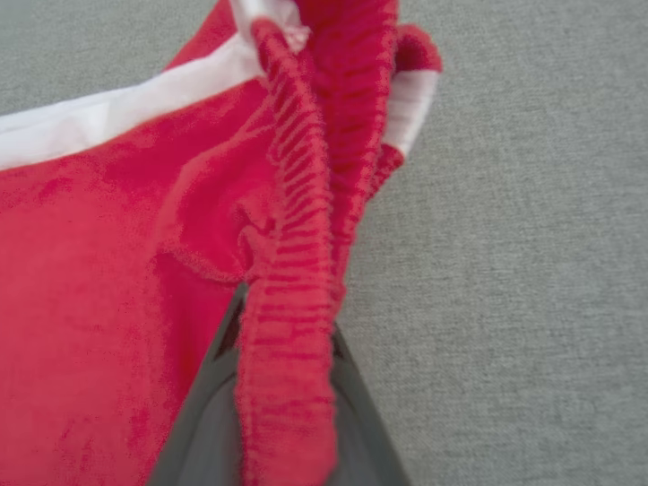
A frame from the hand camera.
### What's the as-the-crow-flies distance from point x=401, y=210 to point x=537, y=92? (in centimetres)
7.6

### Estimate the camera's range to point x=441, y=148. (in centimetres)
17.7

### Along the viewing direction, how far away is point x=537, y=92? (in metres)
0.188

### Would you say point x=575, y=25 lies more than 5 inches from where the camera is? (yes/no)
yes

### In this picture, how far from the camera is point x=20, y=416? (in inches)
5.0

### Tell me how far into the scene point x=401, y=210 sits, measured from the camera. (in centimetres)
16.6

